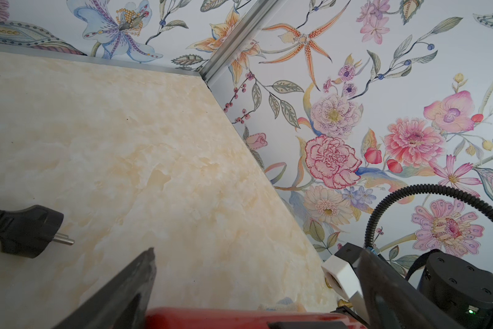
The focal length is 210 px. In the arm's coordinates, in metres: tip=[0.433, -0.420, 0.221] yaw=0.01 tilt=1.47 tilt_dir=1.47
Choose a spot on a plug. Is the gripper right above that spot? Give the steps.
Plug: pixel (26, 229)
Going straight down, the gripper lands: below the picture
Gap right in the picture ~ -0.094 m
Gap up in the picture ~ 0.055 m
Picture right, in the arm's axes = (cos(yaw), sin(yaw)) = (cos(0.01), sin(0.01)) = (1.000, 0.010)
Picture up, in the arm's axes = (-sin(yaw), cos(yaw)) = (-0.010, 1.000)
Move = gap right * picture right + gap up * picture up = -0.094 * (1.000, 0.010) + 0.055 * (-0.010, 1.000) = (-0.095, 0.054) m
New position = tip + move = (0.433, -0.420) + (-0.095, 0.054) = (0.338, -0.366) m
Length of the move = sqrt((-0.095)**2 + 0.054**2) = 0.109 m
Lined up (within 0.02 m)? 0.109 >= 0.02, so no
